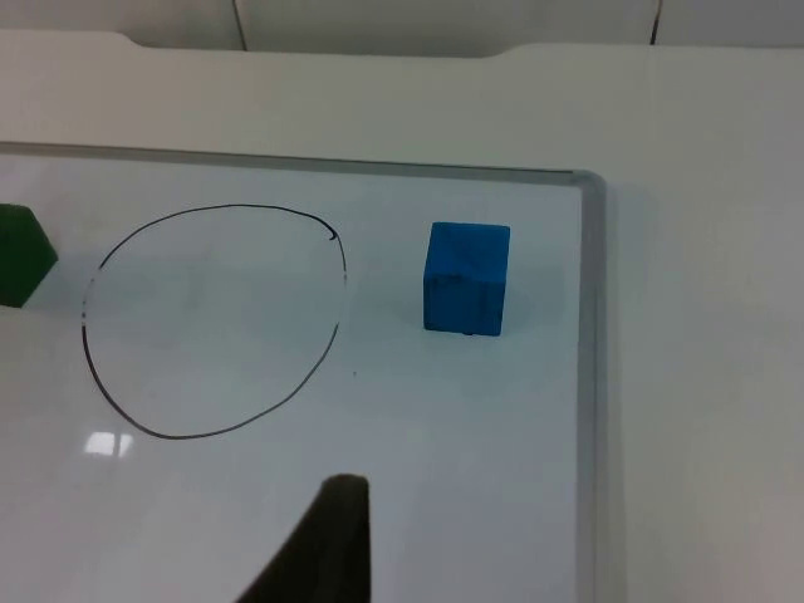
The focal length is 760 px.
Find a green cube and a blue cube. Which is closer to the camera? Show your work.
Green cube: at (24, 256), depth ~ 52.1 cm
Blue cube: at (465, 277), depth ~ 44.2 cm
Depths: 44.2 < 52.1
Closer to the camera: blue cube
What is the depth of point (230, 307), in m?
0.509
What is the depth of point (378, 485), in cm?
41.3
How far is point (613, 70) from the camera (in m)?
0.674
